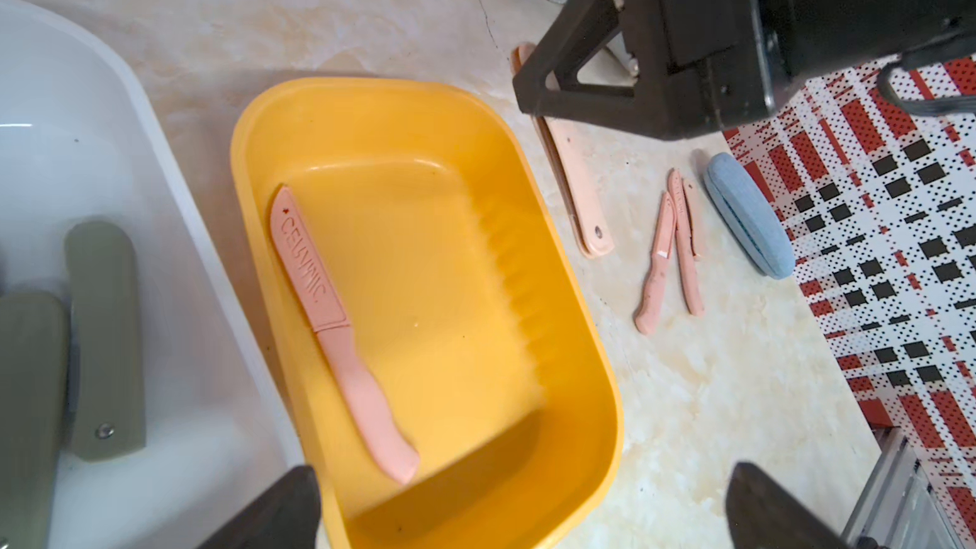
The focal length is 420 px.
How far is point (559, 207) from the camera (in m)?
0.376
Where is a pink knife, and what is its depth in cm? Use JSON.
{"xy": [395, 456], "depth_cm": 22.8}
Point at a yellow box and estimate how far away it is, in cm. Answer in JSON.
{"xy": [399, 162], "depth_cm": 30.2}
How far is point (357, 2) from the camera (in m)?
0.334
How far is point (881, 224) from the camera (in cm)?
55.1
